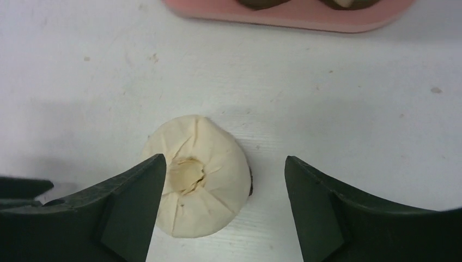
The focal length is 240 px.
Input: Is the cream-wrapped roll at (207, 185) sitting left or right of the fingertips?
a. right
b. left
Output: b
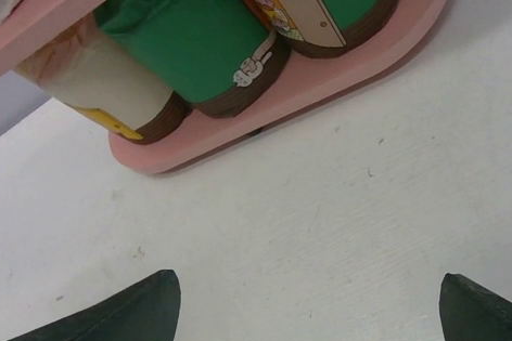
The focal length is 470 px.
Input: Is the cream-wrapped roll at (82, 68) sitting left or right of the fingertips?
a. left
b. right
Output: a
